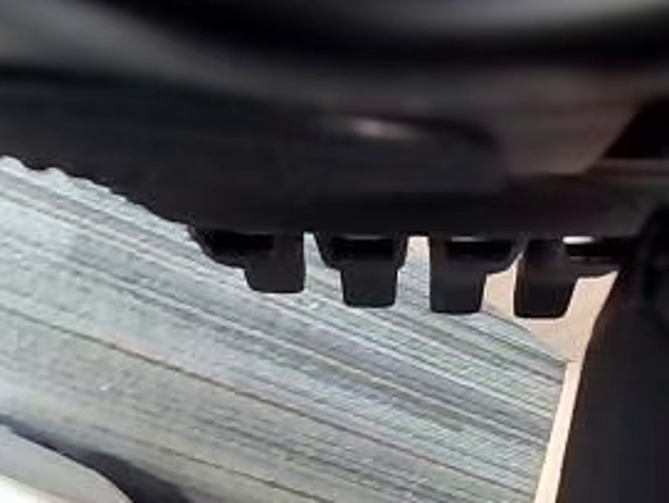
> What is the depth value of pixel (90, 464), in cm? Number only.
56.6
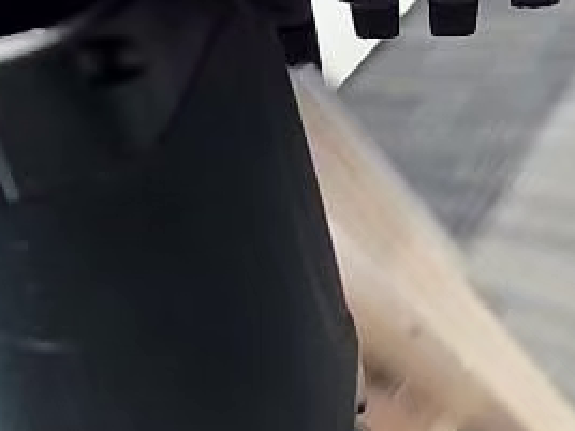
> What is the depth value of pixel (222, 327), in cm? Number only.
6.4
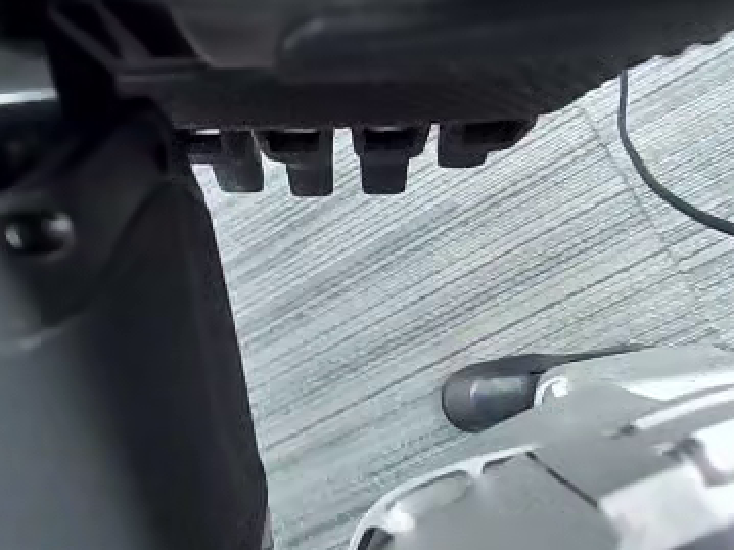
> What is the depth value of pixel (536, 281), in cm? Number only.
58.9
